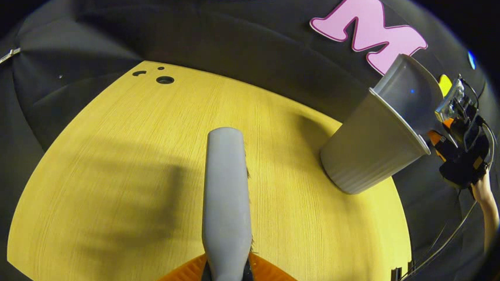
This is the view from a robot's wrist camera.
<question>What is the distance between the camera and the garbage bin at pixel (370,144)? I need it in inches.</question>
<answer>13.6 inches</answer>
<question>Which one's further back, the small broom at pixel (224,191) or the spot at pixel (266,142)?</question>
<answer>the spot at pixel (266,142)</answer>
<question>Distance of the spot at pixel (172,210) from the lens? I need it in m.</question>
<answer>0.250 meters</answer>
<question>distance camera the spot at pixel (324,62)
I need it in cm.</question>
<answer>51.5 centimeters</answer>
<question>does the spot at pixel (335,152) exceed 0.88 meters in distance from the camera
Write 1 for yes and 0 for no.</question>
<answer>0</answer>
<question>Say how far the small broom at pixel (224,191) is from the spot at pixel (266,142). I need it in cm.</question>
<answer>33.1 centimeters</answer>
